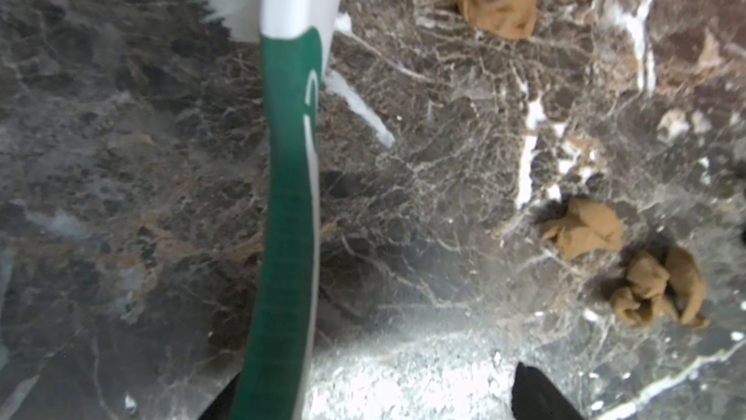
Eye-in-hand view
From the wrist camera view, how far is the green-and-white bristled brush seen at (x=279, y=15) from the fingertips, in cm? 8.8
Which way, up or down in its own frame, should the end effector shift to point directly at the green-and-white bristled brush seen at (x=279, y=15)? up
